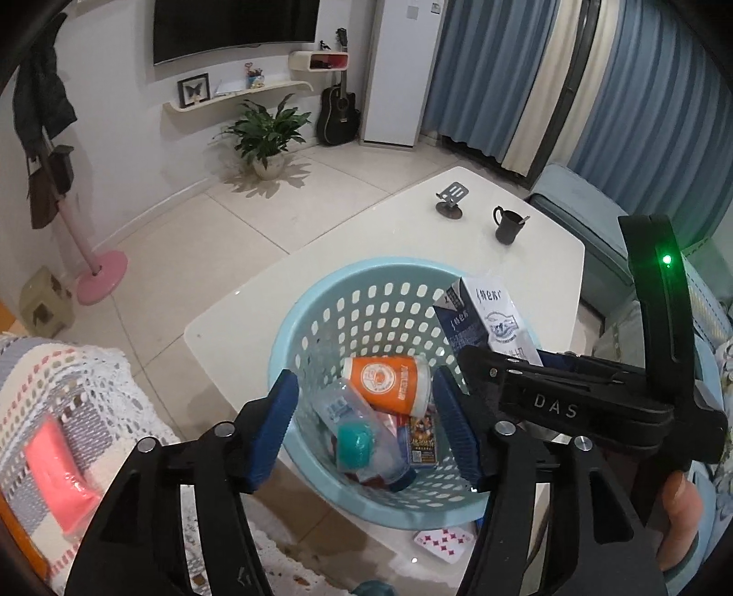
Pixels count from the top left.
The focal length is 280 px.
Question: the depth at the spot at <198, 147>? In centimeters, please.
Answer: 127 cm, roughly.

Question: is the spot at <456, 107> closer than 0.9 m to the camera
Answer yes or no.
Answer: no

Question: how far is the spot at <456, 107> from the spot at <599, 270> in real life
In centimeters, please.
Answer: approx 182 cm

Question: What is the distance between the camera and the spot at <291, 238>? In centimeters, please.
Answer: 129 cm or so.

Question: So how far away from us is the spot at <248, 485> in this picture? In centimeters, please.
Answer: It's about 6 cm away.

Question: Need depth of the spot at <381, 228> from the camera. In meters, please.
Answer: That's 0.75 m.

